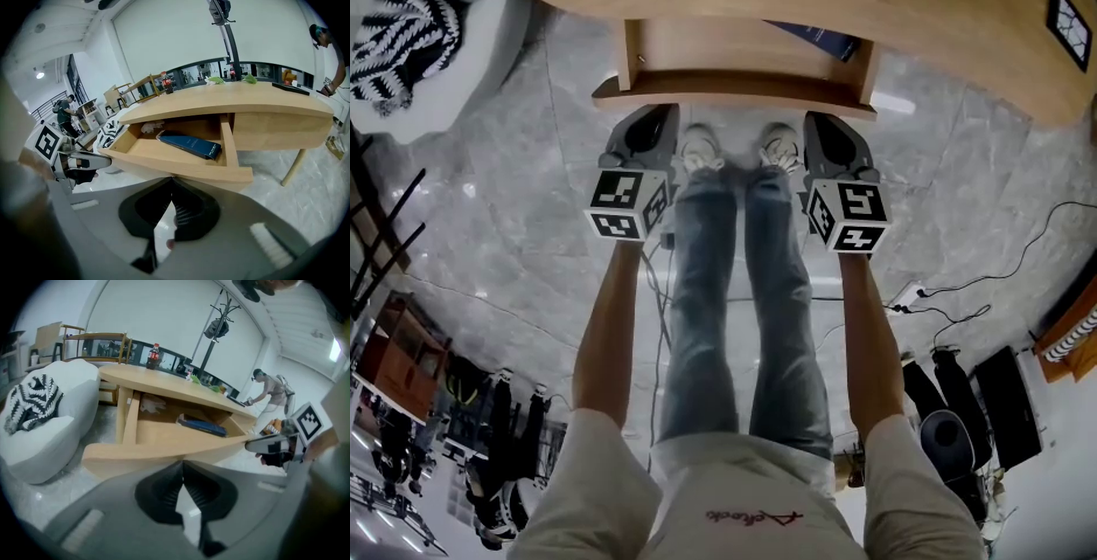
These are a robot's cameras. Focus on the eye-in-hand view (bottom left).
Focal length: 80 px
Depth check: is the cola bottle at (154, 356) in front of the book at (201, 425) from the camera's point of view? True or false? false
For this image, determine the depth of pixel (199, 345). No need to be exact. 1058 mm
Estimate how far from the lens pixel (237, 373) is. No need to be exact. 1507 mm
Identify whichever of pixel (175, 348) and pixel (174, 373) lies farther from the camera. pixel (174, 373)
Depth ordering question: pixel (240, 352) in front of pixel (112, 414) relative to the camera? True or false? false
